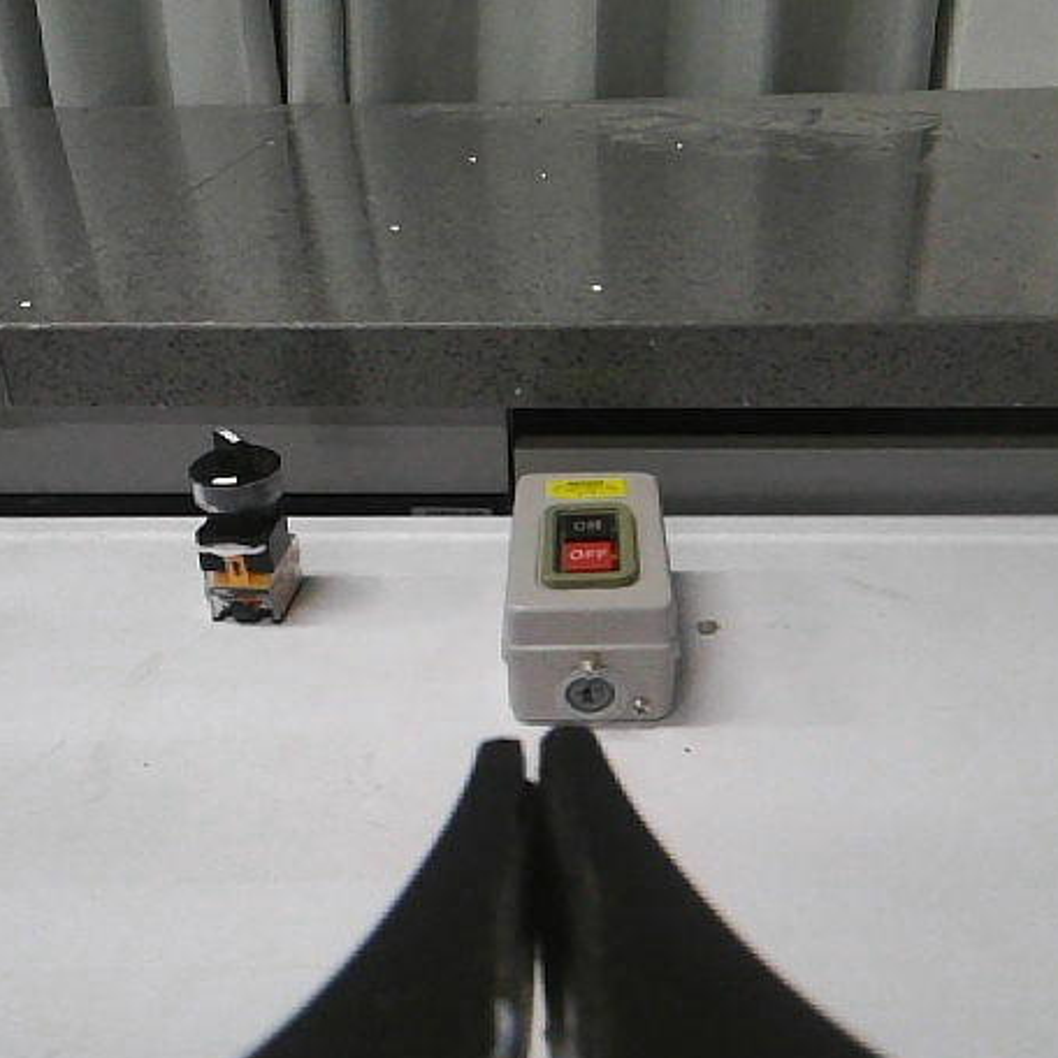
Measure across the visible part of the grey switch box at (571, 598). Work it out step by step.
Actual size ≈ 5.7 cm
Edge pixels: (505, 600), (677, 596)
Apparent size = √((677 - 505)² + (600 - 596)²) = 172 px
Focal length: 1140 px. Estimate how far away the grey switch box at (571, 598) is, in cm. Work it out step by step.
Depth = focal length · actual size / apparent size = 1140 · 5.7 / 172 = 37.8 cm
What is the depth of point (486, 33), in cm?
105.6
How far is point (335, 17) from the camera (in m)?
1.001
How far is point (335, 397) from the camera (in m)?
0.502
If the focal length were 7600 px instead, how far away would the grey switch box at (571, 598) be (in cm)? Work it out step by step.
Depth = focal length · actual size / apparent size = 7600 · 5.7 / 172 = 251.9 cm
